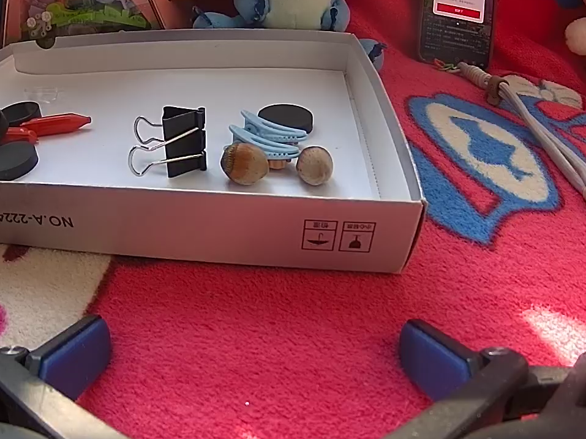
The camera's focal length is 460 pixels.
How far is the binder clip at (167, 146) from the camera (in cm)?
22.6
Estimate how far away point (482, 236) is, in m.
0.191
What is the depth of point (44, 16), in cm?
34.7
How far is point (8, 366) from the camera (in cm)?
7.6
